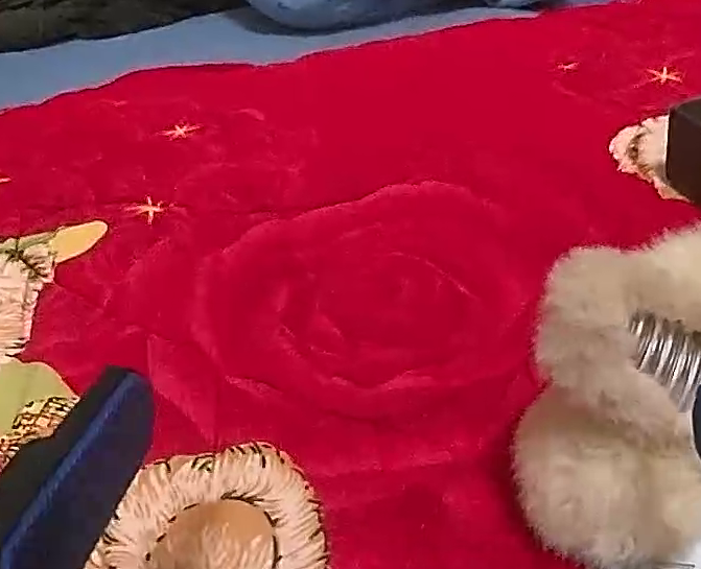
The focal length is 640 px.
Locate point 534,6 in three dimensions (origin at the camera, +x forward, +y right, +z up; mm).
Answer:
(579, 183, 277)

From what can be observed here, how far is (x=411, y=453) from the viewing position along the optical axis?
0.623 feet

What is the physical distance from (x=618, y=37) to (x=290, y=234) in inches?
13.07

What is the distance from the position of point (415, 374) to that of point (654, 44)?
370 millimetres

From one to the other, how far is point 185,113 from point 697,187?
12.52 inches

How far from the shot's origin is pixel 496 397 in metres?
0.204

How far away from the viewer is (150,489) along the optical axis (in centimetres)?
18.2

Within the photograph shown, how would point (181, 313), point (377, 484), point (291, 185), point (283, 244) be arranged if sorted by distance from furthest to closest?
point (291, 185) → point (283, 244) → point (181, 313) → point (377, 484)

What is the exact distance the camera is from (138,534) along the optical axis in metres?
0.168

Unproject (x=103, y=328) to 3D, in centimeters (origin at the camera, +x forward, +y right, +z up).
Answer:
(24.6, -10.0, -2.0)

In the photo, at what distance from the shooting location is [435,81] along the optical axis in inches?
16.17

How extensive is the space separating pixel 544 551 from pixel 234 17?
65.4 centimetres

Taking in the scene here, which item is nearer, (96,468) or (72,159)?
(96,468)

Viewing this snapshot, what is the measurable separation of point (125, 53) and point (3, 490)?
23.74 inches

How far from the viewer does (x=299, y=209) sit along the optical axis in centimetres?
31.0

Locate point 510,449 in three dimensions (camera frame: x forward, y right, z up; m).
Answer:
(0.186, 0.047, -0.051)

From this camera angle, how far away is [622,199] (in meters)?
0.285

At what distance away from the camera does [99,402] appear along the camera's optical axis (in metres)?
0.102

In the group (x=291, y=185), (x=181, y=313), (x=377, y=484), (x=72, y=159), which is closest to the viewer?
(x=377, y=484)

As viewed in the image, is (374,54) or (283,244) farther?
(374,54)

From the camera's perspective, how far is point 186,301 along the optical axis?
259 millimetres

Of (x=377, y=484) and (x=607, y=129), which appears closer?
(x=377, y=484)

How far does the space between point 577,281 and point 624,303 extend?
0.011 metres
